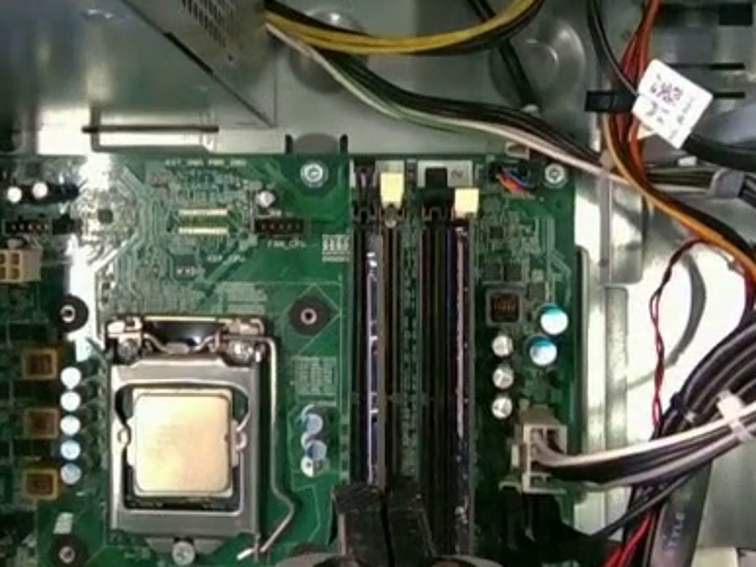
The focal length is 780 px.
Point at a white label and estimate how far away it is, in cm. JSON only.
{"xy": [671, 104], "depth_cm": 15.3}
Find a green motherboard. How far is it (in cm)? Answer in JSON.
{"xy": [110, 370], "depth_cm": 23.5}
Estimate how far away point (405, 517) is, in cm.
13.6
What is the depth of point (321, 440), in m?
0.23
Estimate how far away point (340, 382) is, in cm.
23.5
